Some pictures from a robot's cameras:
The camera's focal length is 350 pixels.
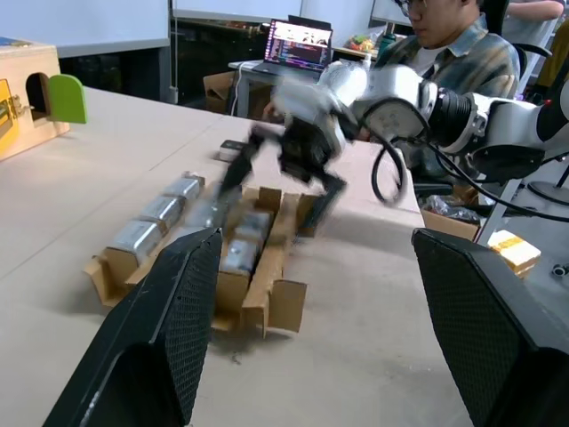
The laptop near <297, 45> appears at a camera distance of one hundred sixty-five centimetres.
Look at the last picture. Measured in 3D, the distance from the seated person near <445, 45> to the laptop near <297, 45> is eighty-nine centimetres.
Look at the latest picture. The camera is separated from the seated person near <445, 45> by ninety-two centimetres.
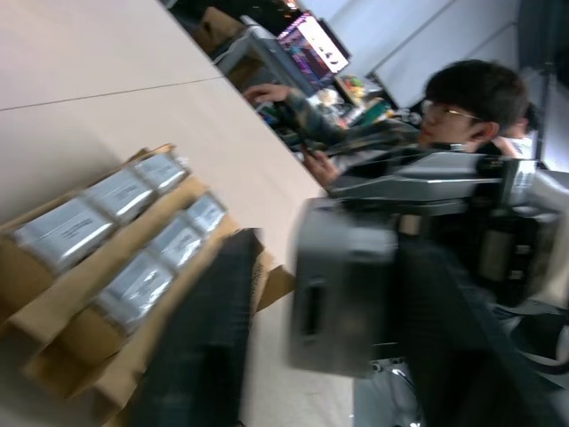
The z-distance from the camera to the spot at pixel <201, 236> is twenty-four centimetres.
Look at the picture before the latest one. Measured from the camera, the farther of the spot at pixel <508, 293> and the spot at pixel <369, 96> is the spot at pixel <369, 96>.
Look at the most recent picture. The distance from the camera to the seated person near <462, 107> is eighty-seven centimetres.
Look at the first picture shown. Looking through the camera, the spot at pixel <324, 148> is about thirty-two centimetres away.
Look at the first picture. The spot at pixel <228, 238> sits thirty centimetres from the camera.
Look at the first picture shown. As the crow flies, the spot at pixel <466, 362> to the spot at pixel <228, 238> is twenty-four centimetres.
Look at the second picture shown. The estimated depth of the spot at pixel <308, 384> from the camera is thirty-one centimetres.
